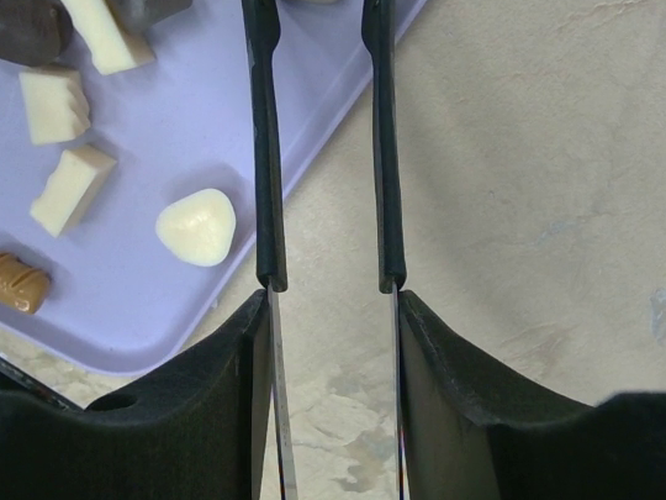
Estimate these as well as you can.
Measured in 3D, the distance from point (12, 16) to point (70, 393) is 7 inches.
Point (570, 264) appears at a camera distance of 10 inches.
Point (70, 393) has a depth from the camera of 11 inches.
The distance from the camera to point (481, 327) exceeds that to point (637, 31) by 2 inches.
Along the camera's viewing axis, point (12, 16) is 7 inches out.
The photo places point (327, 42) at a depth of 8 inches.
From the lens, point (455, 11) is about 8 inches away.
From point (637, 31) to point (481, 327) it is 6 inches.
